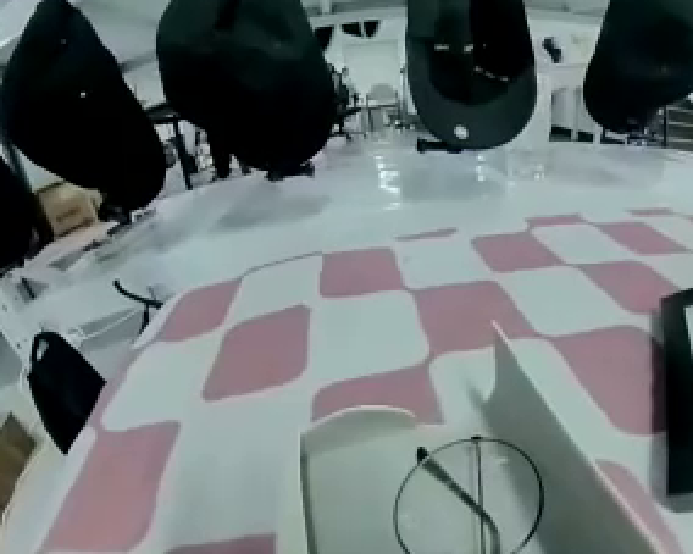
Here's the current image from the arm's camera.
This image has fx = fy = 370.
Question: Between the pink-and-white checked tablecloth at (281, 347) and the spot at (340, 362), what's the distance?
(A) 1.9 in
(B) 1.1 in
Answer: A

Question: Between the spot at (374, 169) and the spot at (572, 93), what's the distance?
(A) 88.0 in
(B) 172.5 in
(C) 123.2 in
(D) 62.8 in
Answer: C

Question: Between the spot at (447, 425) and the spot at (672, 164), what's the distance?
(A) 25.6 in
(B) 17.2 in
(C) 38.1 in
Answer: C

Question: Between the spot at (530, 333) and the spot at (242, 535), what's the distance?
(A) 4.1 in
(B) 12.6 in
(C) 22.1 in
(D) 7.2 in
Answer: D

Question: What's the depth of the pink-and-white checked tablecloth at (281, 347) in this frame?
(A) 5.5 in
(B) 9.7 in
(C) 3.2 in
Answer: B

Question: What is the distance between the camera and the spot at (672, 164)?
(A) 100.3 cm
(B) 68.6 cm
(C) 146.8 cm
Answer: B

